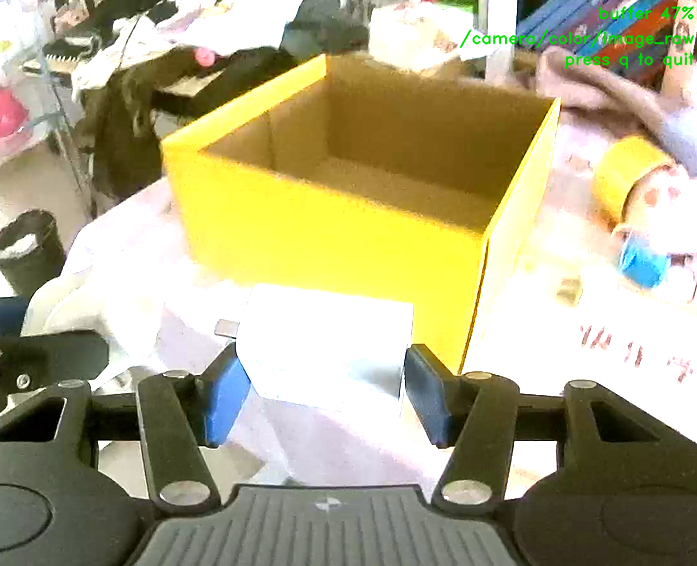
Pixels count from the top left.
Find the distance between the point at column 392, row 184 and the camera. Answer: about 0.480 m
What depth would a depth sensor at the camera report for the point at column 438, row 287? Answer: about 0.263 m
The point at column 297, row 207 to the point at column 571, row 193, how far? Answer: about 0.326 m
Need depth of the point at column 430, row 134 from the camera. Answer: about 0.441 m
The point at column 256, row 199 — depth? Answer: about 0.297 m
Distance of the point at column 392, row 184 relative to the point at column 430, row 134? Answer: about 0.066 m
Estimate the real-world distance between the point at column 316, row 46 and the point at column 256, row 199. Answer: about 0.560 m
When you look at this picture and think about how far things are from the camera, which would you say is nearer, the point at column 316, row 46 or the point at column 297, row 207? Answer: the point at column 297, row 207
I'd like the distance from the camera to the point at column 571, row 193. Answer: about 0.463 m
